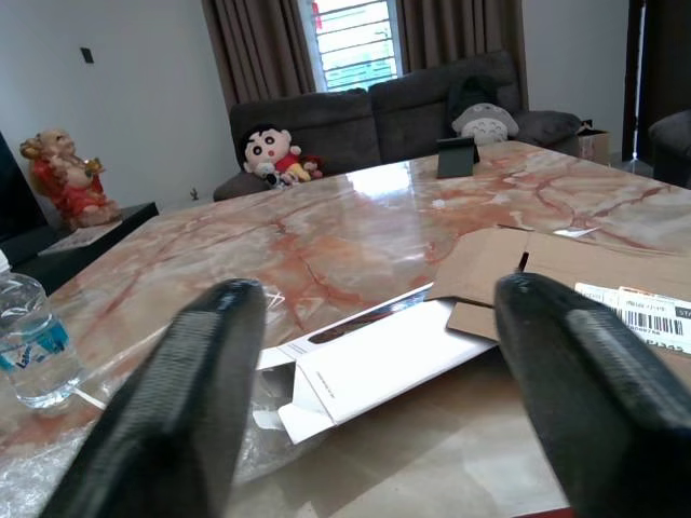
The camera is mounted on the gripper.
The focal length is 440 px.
Out of the spot at 380,253 and the spot at 552,273, closest to the camera is the spot at 552,273.
Comparing the spot at 430,281 with the spot at 574,280, the nearer to the camera is the spot at 574,280.
When the spot at 322,243 and the spot at 449,167 are compared by camera distance, the farther is the spot at 449,167.
